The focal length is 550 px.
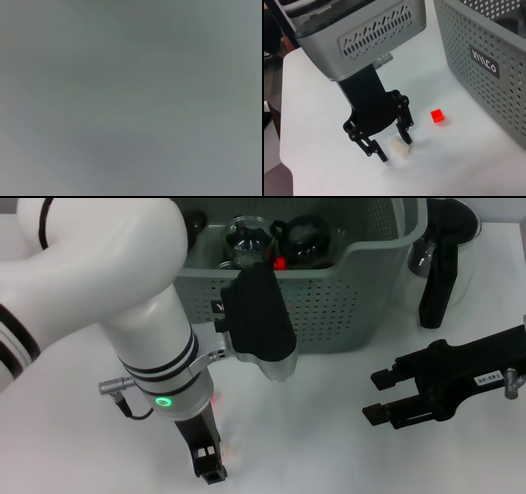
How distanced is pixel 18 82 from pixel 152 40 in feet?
0.16

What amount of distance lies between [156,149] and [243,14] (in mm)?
58

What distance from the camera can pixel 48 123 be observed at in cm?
19.0

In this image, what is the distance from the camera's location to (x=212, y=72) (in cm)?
19.5

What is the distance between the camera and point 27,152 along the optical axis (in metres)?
0.19

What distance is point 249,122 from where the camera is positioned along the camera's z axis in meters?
0.19

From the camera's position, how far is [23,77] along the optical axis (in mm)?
192

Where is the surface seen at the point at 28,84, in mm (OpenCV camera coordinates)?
(-36, -5, 191)

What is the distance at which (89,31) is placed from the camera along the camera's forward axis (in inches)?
7.66

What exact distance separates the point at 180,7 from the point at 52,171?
0.07 metres

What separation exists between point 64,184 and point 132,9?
66 millimetres

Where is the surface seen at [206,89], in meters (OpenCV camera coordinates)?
(0.026, -0.003, 0.194)

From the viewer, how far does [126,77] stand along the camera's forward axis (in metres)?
0.19

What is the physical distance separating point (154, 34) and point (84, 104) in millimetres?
35

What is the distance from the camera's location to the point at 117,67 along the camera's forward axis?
0.19 metres

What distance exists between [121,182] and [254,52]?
65 millimetres

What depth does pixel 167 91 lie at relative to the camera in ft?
0.64

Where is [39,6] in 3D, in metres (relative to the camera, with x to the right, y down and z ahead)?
(-0.033, -0.032, 0.195)
